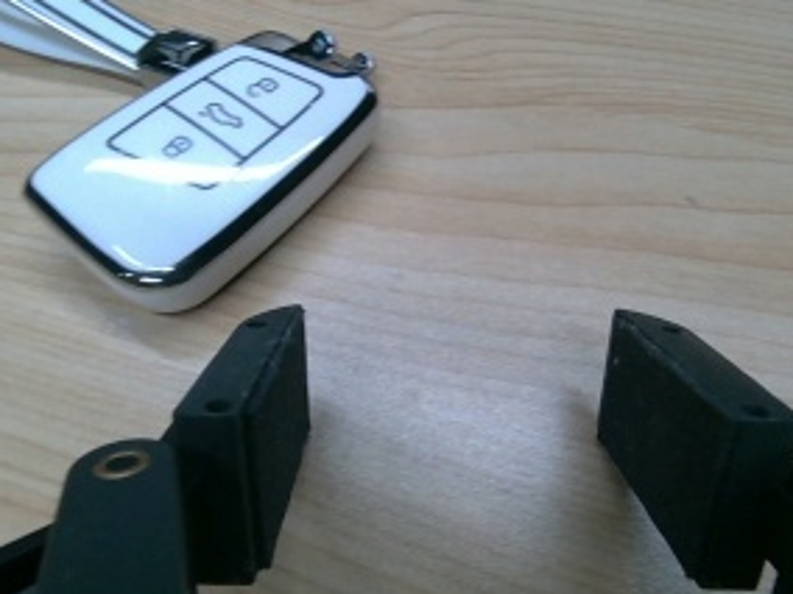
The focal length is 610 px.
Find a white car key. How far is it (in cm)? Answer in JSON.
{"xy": [180, 188], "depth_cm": 11.2}
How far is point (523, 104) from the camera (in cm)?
15.0
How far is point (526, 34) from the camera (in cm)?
16.4
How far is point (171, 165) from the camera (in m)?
0.113
